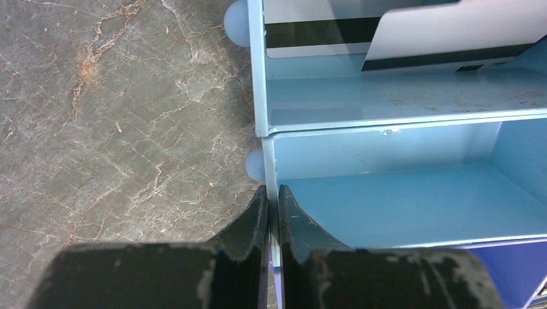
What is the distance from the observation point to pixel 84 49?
0.508ft

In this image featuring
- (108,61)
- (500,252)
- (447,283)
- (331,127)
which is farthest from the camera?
(500,252)

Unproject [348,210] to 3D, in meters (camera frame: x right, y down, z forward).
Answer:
(0.043, 0.034, 0.172)

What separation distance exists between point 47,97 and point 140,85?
57 mm

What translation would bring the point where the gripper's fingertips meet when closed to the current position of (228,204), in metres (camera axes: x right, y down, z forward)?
(-0.036, 0.019, 0.067)

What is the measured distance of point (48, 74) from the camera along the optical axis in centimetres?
16.0

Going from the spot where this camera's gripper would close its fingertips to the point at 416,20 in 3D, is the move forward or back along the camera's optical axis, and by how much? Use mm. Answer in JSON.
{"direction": "back", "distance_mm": 30}

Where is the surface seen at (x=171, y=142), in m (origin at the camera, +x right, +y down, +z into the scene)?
(-0.071, -0.009, 0.187)

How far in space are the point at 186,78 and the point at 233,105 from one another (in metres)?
0.032

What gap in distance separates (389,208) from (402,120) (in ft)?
0.261

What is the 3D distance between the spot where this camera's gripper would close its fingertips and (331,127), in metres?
0.054

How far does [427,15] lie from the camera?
11.7 centimetres

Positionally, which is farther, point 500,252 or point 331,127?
point 500,252

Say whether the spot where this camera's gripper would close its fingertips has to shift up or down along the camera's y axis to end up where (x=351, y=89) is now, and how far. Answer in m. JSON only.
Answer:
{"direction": "up", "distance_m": 0.054}

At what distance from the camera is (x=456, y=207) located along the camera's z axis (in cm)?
17.0

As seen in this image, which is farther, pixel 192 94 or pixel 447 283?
pixel 192 94

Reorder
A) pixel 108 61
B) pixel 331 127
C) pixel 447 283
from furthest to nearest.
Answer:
pixel 108 61 > pixel 331 127 > pixel 447 283

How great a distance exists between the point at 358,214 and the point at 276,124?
0.304ft

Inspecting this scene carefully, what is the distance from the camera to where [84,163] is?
0.191 meters

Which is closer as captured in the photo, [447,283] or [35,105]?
[447,283]

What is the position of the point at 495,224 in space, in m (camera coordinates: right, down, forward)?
(0.123, 0.039, 0.156)

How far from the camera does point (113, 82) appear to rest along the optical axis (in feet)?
0.541

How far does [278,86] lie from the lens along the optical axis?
15.5 centimetres

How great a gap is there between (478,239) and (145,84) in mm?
209

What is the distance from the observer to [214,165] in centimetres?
19.8

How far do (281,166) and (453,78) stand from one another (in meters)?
0.115

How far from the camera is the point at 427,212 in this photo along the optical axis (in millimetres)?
168
